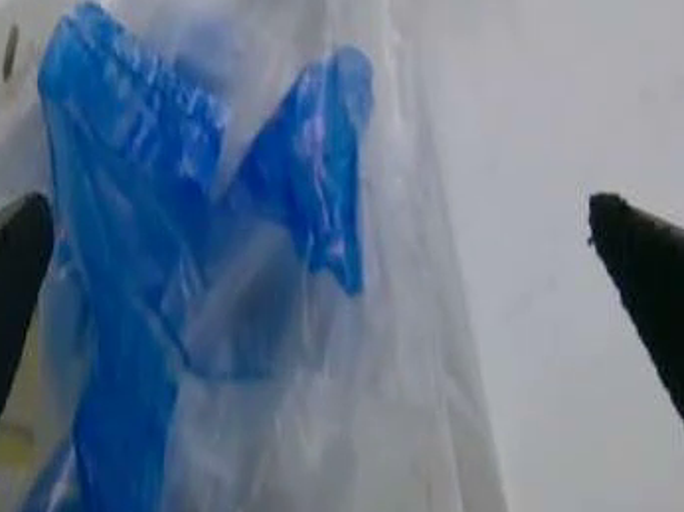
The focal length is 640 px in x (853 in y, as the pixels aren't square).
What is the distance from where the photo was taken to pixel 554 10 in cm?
22.5

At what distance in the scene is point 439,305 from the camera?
22.5cm

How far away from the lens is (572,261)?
0.230 meters

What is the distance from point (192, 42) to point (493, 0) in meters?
0.104

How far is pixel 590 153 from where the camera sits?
0.747ft

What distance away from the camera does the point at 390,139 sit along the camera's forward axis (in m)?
0.219

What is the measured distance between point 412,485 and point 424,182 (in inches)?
3.02

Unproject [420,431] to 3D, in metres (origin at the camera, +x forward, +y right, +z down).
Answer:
(0.226, 0.025, 0.044)

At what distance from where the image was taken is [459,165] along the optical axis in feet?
0.751

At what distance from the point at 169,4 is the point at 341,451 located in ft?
0.427

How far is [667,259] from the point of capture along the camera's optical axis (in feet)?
0.361

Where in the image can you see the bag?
(220,317)

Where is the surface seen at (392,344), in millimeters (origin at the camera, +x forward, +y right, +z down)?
(222, 16, 22)

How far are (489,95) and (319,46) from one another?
0.060 m

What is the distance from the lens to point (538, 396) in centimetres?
23.3
